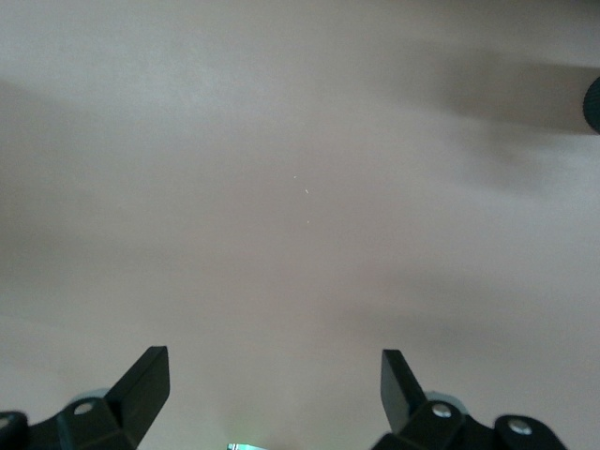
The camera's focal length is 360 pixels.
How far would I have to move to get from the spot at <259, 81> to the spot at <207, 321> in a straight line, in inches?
It comes to 16.2 in.

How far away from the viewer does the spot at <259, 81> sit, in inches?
Roughly 22.0 in from the viewpoint.

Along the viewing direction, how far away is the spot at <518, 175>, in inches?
The depth is 22.5 in.

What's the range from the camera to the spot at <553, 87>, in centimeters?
The camera is 54.6 cm from the spot at <553, 87>.

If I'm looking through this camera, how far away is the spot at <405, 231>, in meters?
Depth: 0.596 m.

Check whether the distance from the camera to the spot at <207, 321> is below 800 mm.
yep

